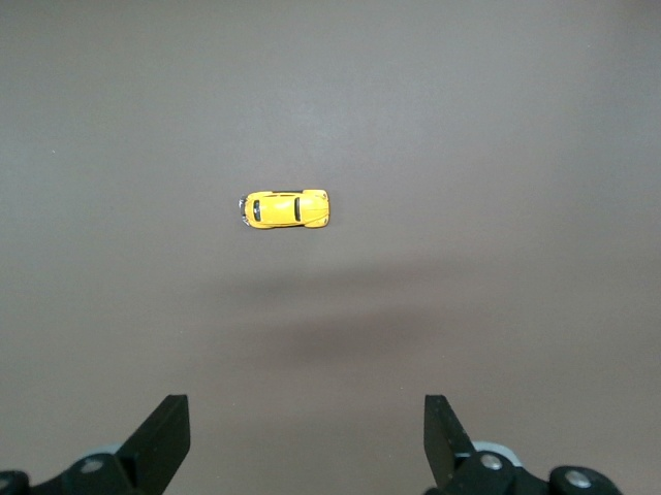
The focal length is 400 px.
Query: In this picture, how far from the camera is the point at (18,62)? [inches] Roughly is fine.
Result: 19
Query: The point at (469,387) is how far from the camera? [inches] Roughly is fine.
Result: 22
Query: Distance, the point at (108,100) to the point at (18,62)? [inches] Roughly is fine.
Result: 5
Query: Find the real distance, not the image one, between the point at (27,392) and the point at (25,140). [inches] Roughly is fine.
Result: 14
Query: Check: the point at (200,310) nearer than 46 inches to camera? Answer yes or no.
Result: yes
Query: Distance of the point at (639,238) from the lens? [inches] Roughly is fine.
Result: 21
